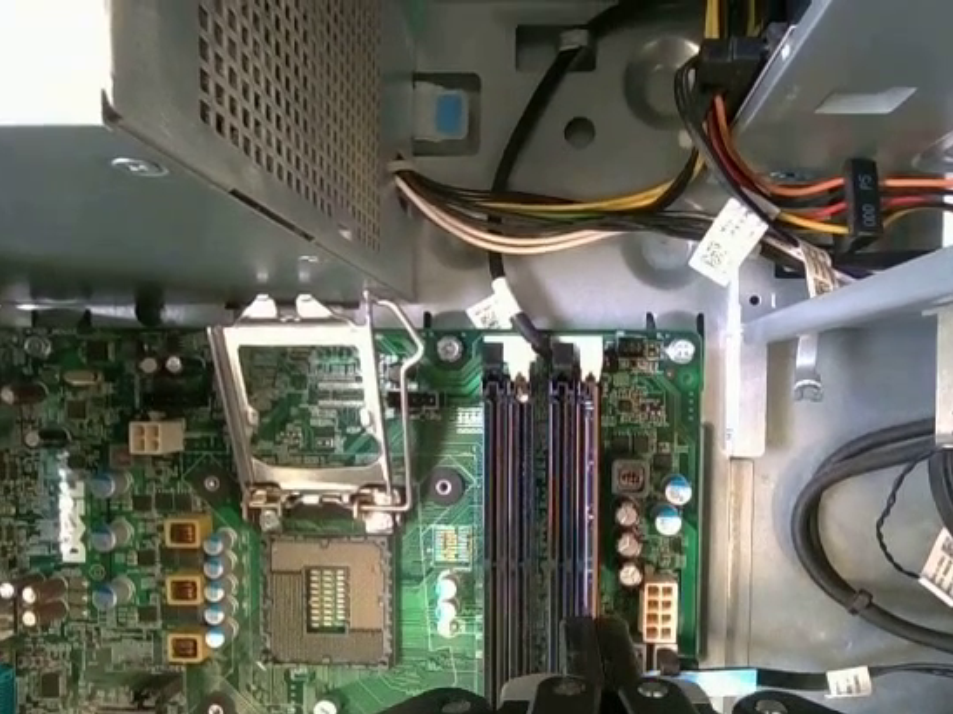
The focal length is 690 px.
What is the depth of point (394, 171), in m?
0.20
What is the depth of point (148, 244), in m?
0.14
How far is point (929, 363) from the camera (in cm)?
22.4
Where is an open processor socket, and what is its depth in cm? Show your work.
Position in the image: (326, 603)
Edge pixels: (331, 540), (331, 660)
Size in pixels = 660 - 540 = 120 px
Real size ≈ 3.9 cm
Depth = focal length · real size / size in pixels = 690 · 3.9 / 120 = 22.4 cm
